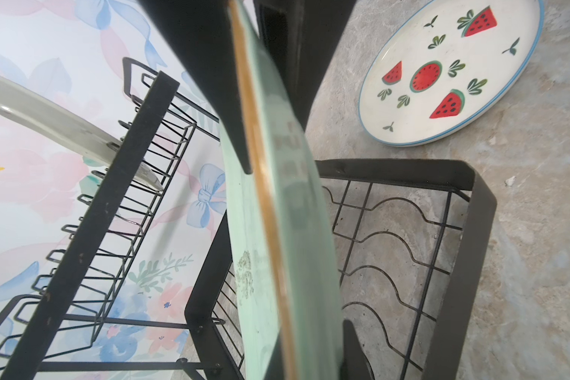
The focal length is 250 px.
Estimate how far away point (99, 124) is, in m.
0.482
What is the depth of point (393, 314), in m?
0.238
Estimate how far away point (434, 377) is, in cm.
16.0
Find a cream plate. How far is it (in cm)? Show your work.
Location: (35, 112)
Opposite edges: (28, 128), (43, 97)
Size in pixels = sqrt((43 - 28)^2 + (128 - 97)^2) = 34 px
Actual size: about 2.7 cm
Distance from the camera = focal length * actual size / size in pixels = 250 * 2.7 / 34 = 19.9 cm
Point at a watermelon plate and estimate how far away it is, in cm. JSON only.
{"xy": [449, 61], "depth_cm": 29.7}
